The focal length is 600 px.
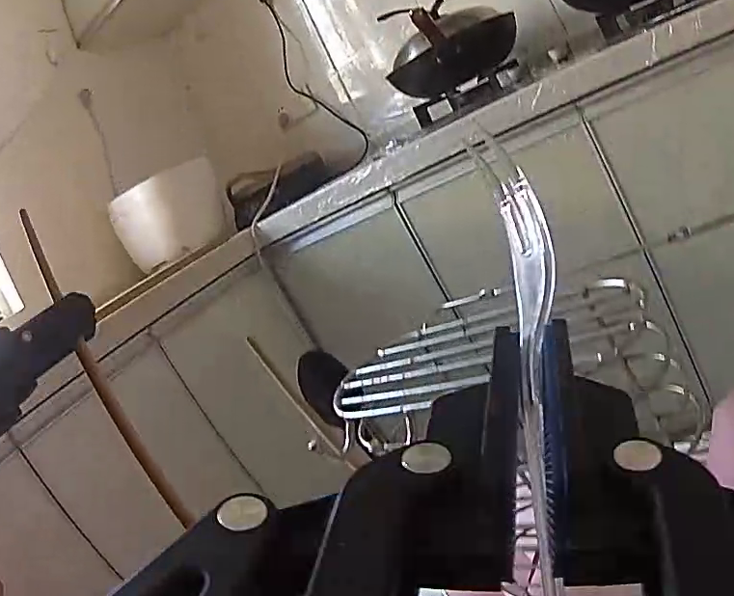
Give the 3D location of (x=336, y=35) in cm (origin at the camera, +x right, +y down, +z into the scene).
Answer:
(-11.6, -74.7, 161.1)

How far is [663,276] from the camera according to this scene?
0.930 metres

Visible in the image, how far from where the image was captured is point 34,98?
1.465 m

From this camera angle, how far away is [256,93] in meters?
1.826

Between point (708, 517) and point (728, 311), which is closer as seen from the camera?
point (708, 517)

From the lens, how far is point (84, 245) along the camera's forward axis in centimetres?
152.4

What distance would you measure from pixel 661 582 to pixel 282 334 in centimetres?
128.1

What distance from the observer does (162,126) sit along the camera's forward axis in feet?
6.067

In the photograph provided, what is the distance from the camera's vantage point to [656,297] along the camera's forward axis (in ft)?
3.131

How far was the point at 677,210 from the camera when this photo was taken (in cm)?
86.5

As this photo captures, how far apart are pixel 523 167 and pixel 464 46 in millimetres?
317

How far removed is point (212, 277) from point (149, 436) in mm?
362

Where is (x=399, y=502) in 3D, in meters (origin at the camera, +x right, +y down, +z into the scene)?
(0.003, 0.028, 0.079)

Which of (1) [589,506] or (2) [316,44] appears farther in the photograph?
(2) [316,44]

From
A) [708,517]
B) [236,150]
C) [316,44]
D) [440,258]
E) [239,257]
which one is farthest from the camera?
[236,150]

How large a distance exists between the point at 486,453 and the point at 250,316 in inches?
47.29

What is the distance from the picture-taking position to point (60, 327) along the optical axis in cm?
24.8

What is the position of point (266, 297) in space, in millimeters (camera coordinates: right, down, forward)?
(-223, 4, 1310)

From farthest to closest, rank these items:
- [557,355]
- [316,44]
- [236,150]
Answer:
[236,150] > [316,44] > [557,355]

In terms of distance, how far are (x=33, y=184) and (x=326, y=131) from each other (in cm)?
90.3

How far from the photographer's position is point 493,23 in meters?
1.100

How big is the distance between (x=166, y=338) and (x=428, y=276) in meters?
0.524

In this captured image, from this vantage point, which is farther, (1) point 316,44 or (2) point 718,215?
(1) point 316,44
